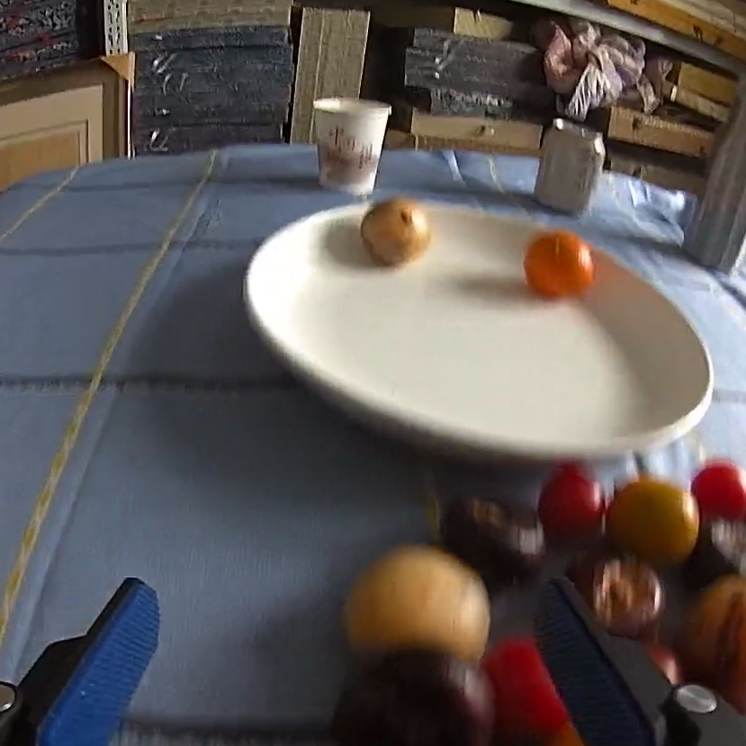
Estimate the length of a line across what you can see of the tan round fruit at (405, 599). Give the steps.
Real size ≈ 4.3 cm
Edges: (349, 594), (489, 607)
Apparent size = sqrt((489 - 349)^2 + (607 - 594)^2) = 141 px
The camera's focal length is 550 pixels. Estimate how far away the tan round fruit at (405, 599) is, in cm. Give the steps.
Depth = focal length * real size / apparent size = 550 * 4.3 / 141 = 16.8 cm
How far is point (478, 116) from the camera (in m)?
1.177
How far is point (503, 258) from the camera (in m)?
0.366
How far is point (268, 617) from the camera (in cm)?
17.7
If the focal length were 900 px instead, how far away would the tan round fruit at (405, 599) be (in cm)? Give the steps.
Depth = focal length * real size / apparent size = 900 * 4.3 / 141 = 27.4 cm
